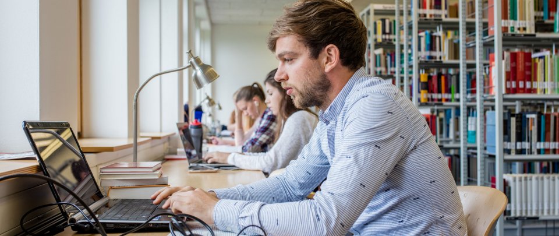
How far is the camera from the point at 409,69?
494cm

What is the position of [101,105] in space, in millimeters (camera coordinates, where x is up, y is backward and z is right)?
(63, -2326, -919)

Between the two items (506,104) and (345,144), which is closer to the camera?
(345,144)

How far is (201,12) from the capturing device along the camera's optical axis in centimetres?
819

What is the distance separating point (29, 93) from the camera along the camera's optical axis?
1396 mm

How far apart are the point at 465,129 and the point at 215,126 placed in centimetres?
432

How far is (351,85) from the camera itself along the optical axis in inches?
45.6

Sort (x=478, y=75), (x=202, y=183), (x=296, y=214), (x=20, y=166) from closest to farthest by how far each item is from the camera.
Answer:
(x=296, y=214)
(x=20, y=166)
(x=202, y=183)
(x=478, y=75)

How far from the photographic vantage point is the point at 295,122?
8.19ft

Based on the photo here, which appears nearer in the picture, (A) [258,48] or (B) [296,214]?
(B) [296,214]

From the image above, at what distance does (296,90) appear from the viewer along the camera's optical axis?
1.19m

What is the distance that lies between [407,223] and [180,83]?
395cm

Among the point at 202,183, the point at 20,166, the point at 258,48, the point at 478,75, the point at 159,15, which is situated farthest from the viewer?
the point at 258,48

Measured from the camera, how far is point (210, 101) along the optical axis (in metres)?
5.01

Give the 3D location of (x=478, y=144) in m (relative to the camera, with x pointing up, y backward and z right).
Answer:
(-0.19, -3.32, 1.46)

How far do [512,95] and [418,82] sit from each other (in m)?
1.31

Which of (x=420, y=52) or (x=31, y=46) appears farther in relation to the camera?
(x=420, y=52)

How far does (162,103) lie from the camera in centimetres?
447

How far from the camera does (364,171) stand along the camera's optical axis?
0.89m

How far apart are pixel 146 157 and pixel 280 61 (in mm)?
1682

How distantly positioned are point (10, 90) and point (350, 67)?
1.05 m

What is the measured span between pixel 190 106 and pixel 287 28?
4.72 metres

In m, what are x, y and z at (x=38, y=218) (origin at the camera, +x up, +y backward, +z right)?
(-0.25, -1.12, -0.60)
